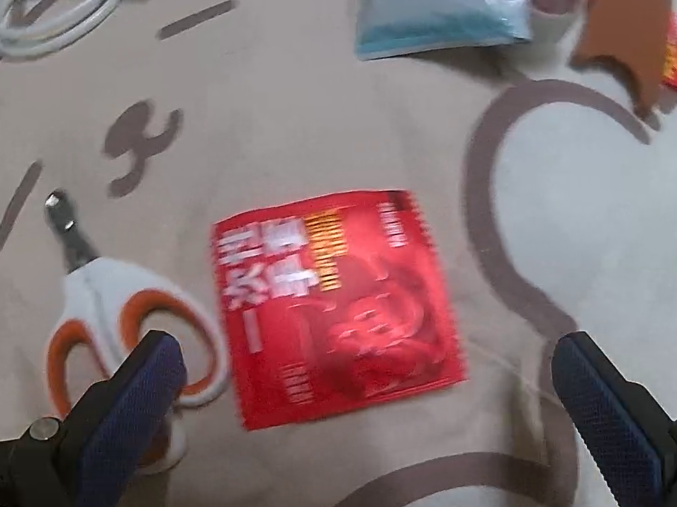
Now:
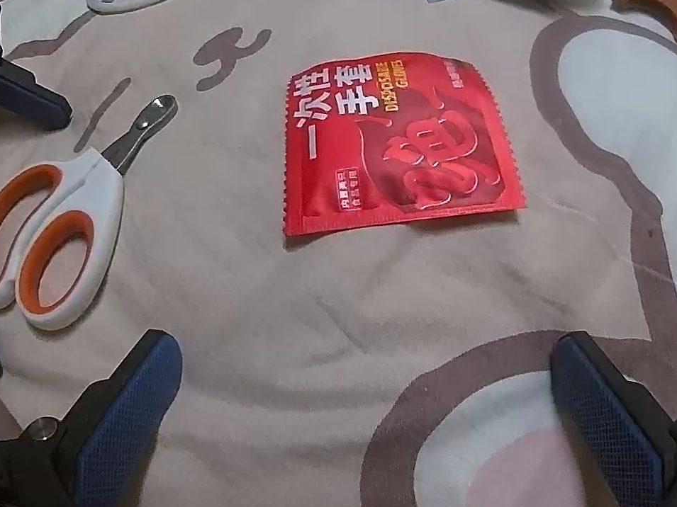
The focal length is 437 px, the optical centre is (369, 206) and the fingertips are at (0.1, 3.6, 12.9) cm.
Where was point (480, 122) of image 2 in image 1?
[422, 290]
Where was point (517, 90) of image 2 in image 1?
[447, 204]
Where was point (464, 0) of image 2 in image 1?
[400, 61]
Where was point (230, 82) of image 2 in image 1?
[142, 192]
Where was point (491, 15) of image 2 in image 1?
[429, 87]
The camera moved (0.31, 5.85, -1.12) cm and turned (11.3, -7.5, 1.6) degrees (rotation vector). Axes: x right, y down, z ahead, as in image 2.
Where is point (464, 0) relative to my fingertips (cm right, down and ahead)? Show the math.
In image 1: (400, 61)
Lens distortion: too large to triangulate
Depth by eye ~ 17.8 cm
Right of the camera ~ 4.3 cm
Down from the camera ~ -9.3 cm
Offset = (right, down, depth) - fingertips = (4.3, -9.3, 17.8) - (0.1, 3.6, 12.9) = (4.2, -12.9, 4.9) cm
Between the fingers? no
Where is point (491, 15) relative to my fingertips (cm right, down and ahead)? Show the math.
In image 1: (429, 87)
Lens distortion: too large to triangulate
Depth by eye ~ 17.4 cm
Right of the camera ~ 5.4 cm
Down from the camera ~ -8.4 cm
Offset = (right, down, depth) - fingertips = (5.4, -8.4, 17.4) - (0.1, 3.6, 12.9) = (5.3, -12.0, 4.5) cm
Between the fingers? no
